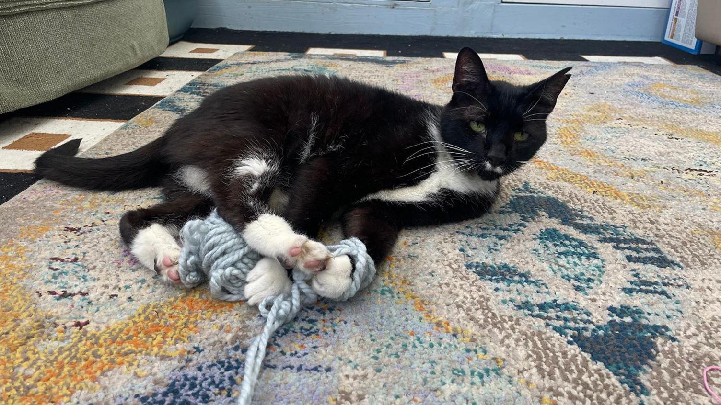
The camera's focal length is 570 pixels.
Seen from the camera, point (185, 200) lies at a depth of 27.9in.
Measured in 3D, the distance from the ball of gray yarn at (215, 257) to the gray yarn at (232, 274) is 1.2in.
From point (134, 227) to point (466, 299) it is 14.9in.
